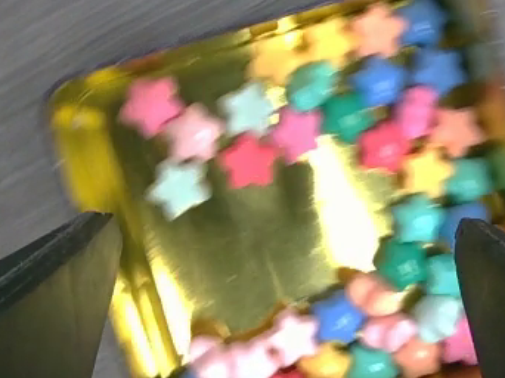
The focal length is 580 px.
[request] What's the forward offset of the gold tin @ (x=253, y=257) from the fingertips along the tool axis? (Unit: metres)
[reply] 0.047
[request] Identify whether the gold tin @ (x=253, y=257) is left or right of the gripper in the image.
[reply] left
